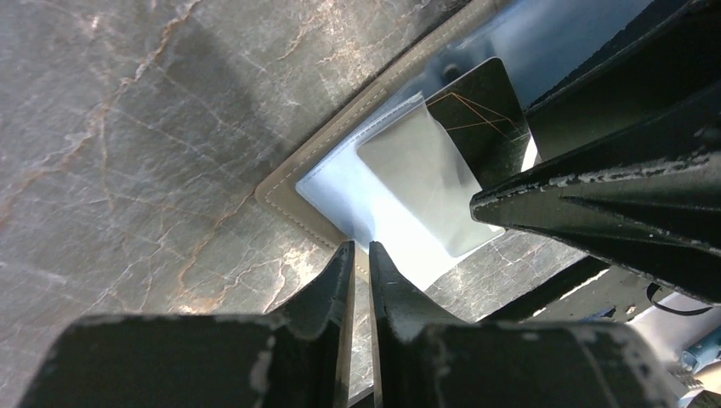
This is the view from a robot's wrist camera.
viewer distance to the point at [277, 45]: 10.6 cm.
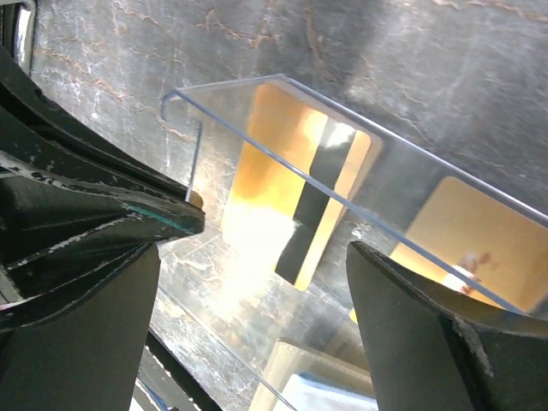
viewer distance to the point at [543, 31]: 11.0 cm.
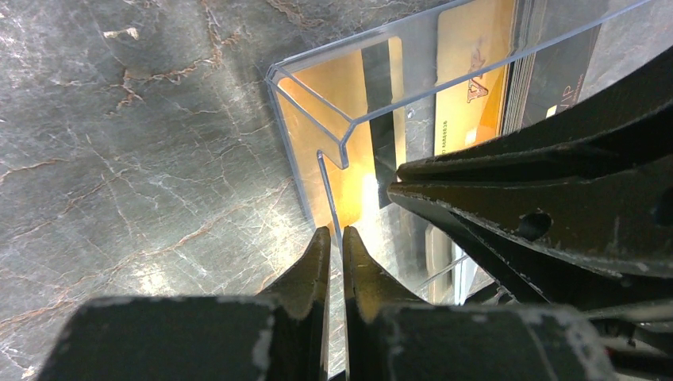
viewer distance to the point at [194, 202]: 14.6 cm.
